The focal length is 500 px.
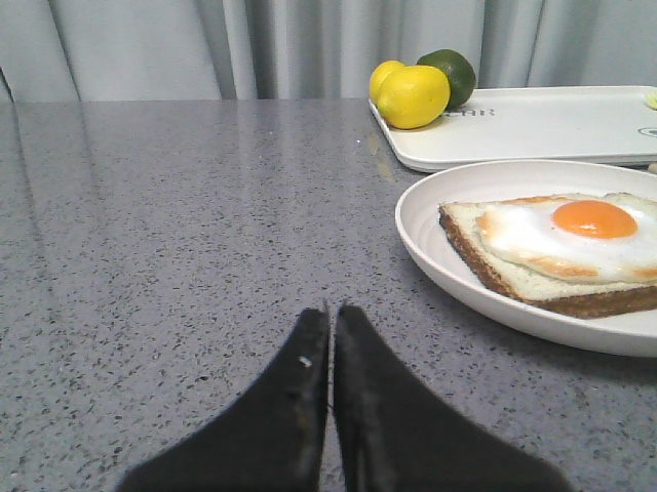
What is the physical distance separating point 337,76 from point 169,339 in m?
0.54

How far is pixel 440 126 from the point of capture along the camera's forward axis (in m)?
0.54

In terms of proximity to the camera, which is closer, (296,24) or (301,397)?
(301,397)

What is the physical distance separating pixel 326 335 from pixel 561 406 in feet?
0.43

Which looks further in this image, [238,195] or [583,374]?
[238,195]

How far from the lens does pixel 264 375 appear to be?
0.09m

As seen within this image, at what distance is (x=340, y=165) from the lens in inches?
17.28

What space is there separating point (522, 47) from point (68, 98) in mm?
604

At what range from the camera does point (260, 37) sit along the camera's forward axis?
0.67 m

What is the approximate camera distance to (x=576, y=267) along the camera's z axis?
23.5cm

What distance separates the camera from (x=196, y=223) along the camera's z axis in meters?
0.34

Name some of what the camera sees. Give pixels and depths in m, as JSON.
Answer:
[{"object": "lemon", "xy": [413, 96], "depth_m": 0.498}, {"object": "sandwich", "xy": [559, 247], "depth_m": 0.250}, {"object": "tray", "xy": [533, 123], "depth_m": 0.551}, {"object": "round white plate", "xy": [453, 277], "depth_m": 0.220}, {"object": "lime", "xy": [451, 73], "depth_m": 0.559}]

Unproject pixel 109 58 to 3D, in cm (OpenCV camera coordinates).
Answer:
(-28.2, -21.1, 65.1)

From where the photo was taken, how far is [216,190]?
394 mm

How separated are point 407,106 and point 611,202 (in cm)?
24.2

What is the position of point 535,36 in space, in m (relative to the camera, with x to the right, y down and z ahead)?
(0.273, -0.248, 0.672)

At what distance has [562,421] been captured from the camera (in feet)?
0.61

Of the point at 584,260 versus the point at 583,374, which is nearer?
the point at 583,374
